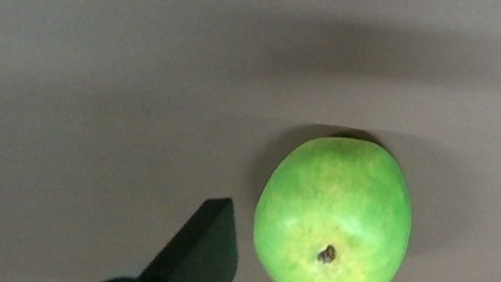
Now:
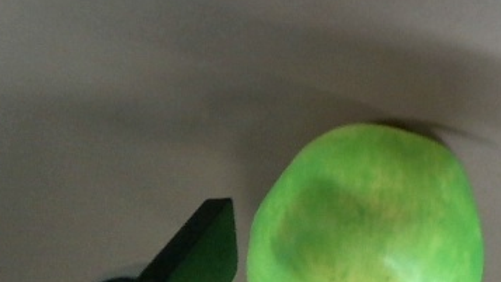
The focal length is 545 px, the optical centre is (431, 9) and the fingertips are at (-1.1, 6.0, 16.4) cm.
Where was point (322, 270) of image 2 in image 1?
[296, 229]
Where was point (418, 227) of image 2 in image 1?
[353, 195]
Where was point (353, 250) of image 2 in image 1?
[313, 214]
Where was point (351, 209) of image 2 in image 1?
[309, 190]
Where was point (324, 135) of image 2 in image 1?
[296, 149]
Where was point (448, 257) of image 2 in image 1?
[375, 210]
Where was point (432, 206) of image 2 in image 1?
[362, 181]
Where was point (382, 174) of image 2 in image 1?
[328, 166]
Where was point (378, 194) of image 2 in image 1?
[325, 178]
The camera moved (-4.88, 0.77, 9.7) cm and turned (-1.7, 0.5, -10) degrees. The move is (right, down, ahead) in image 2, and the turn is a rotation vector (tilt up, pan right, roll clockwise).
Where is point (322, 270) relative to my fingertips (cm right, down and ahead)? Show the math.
Same point in image 1: (296, 229)
Lens distortion: small
Without the rotation = (296, 229) rotated by (1.7, -0.5, 10) degrees = (258, 184)
Disparity in y = 184 - 270 = -86 px
Pixels from centre = 184 - 9 = 175 px
Depth = (focal length * move down - pixels from centre * move ahead) / disparity = (545 * 0.77 - 175 * 9.7) / (-86) = (419.65 - 1697.5) / (-86) = -1277.85 / (-86) = 14.9 cm
Right of the camera = (x - centre x) * depth / focal length = (322 - 431) * 14.9 / 545 = -3.0 cm
Down from the camera = (y - centre y) * depth / focal length = (270 - 9) * 14.9 / 545 = 7.1 cm
From the fingertips = (right, down, depth) - fingertips = (-3.0, 7.1, 14.9) - (-1.1, 6.0, 16.4) = (-1.9, 1.1, -1.5) cm
Between the fingers? maybe
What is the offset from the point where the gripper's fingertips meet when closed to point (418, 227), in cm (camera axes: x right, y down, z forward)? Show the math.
Same point in image 1: (353, 195)
Lens distortion: small
Without the rotation = (353, 195) rotated by (1.7, -0.5, 10) degrees = (319, 161)
Disparity in x = 319 - 418 = -99 px
Pixels from centre = 319 - 431 = -112 px
Depth = (focal length * move right - pixels from centre * move ahead) / disparity = (545 * (-4.88) - (-112) * 9.7) / (-99) = (-2659.6 - (-1086.4)) / (-99) = -1573.2 / (-99) = 15.9 cm
Right of the camera = (x - centre x) * depth / focal length = (418 - 431) * 15.9 / 545 = -0.4 cm
Down from the camera = (y - centre y) * depth / focal length = (227 - 9) * 15.9 / 545 = 6.4 cm
From the fingertips = (right, down, depth) - fingertips = (-0.4, 6.4, 15.9) - (-1.1, 6.0, 16.4) = (0.7, 0.4, -0.5) cm
Between the fingers? yes
